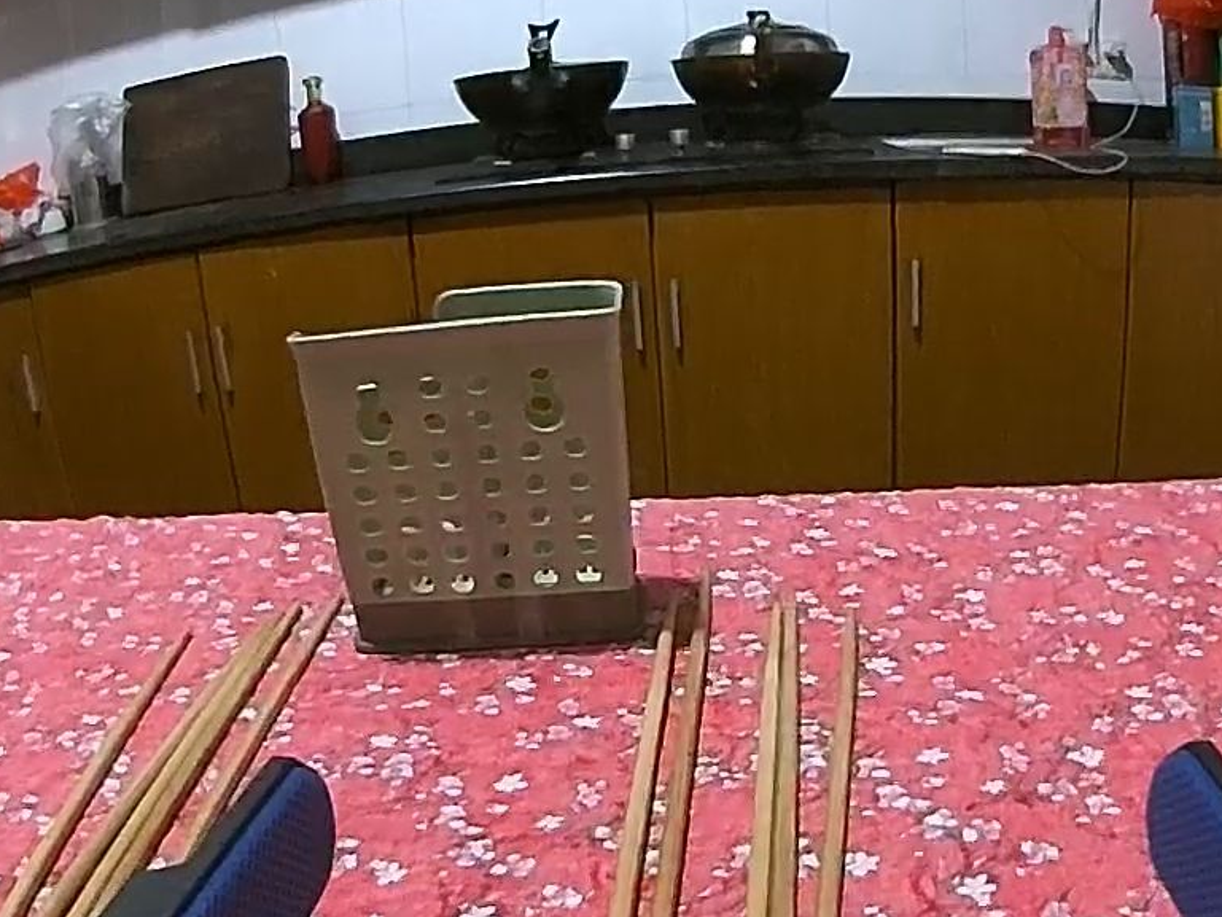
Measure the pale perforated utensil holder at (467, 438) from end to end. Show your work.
True size ~ 15.5 cm
Edges: (453, 291), (478, 646)
Size in pixels = sqrt((478 - 453)**2 + (646 - 291)**2) = 356 px
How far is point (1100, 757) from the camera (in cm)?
31.7
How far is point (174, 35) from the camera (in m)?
1.75
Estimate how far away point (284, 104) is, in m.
1.80
